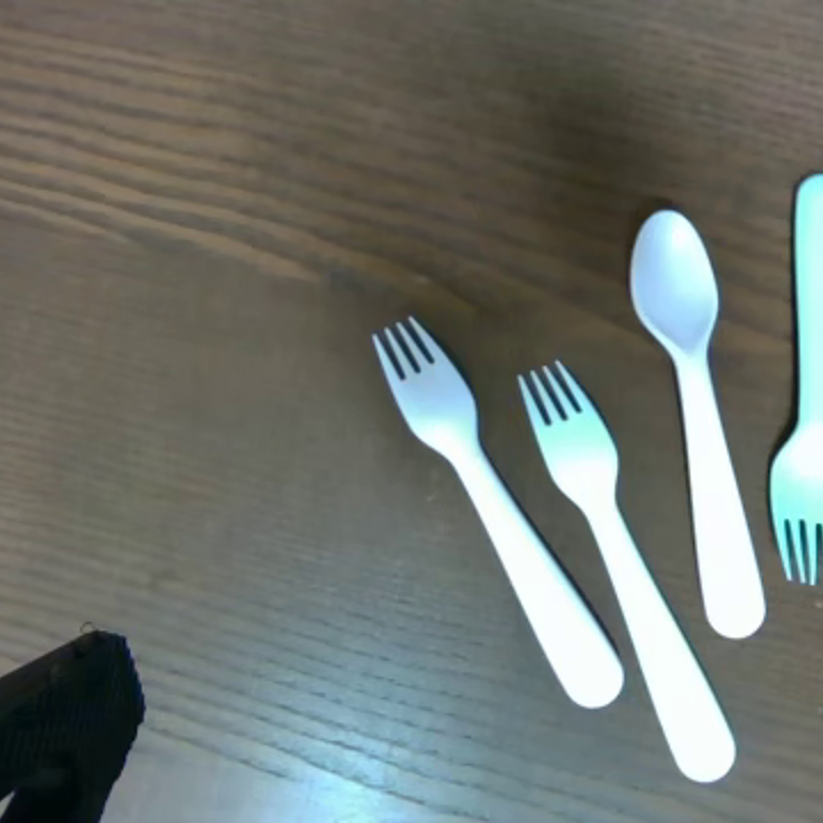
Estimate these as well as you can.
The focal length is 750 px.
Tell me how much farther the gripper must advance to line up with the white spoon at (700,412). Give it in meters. ~0.183m
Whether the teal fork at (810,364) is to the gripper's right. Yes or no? yes
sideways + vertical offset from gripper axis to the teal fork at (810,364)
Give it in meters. right 0.130m, down 0.037m
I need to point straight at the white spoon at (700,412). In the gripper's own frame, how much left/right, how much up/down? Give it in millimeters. right 86mm, down 52mm
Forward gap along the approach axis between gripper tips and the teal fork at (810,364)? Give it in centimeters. ~19.4cm
